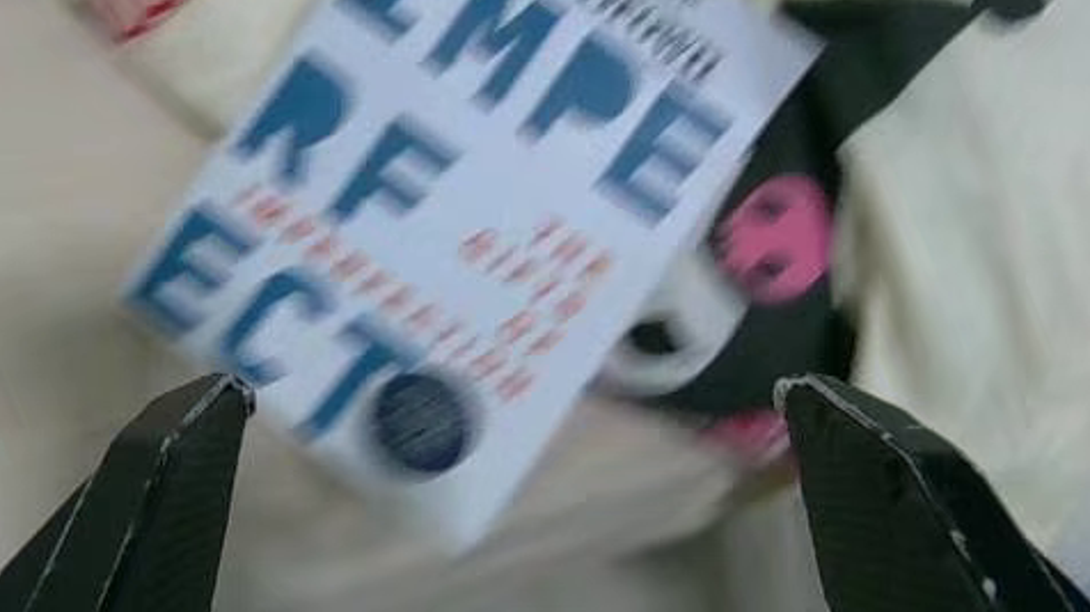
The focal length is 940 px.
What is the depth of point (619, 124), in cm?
30.3
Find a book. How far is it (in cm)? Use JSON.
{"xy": [475, 168], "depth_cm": 30.3}
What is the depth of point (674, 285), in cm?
31.5
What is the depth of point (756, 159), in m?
0.313
